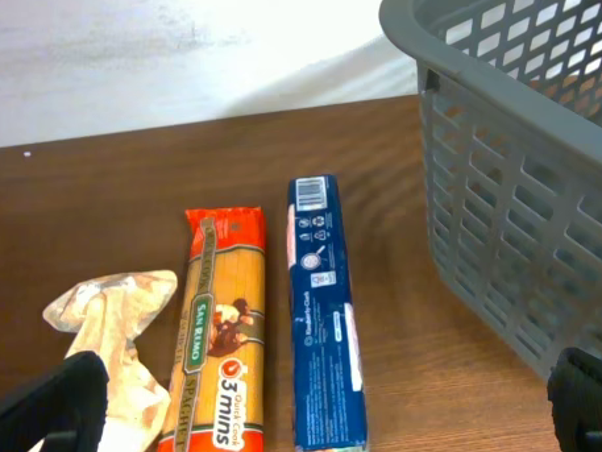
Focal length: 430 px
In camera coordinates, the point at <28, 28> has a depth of 555mm.
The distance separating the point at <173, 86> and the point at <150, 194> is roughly 160mm.
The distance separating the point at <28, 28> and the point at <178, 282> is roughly 370mm.
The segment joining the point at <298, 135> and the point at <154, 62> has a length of 213mm.
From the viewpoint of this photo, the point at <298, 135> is 617mm away.
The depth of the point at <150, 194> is 584mm.
